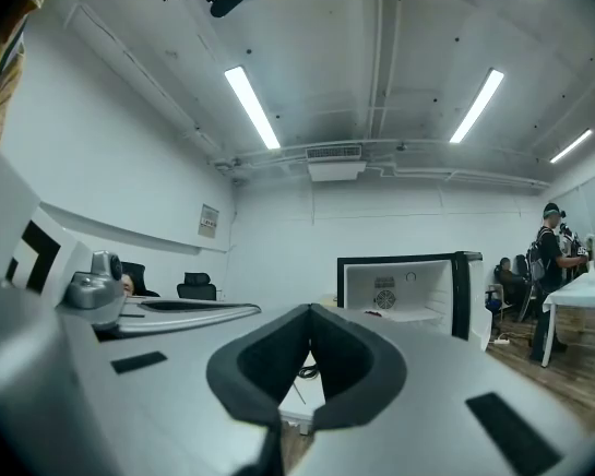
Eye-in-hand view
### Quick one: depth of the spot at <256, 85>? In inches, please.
62.6 inches

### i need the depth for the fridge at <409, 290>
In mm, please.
595 millimeters

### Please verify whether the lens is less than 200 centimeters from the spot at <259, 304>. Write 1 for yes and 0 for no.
0

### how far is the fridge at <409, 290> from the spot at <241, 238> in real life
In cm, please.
311.7 centimeters

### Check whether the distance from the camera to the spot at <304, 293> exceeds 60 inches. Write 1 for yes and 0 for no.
1

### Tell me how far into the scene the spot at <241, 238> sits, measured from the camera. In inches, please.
128.6 inches

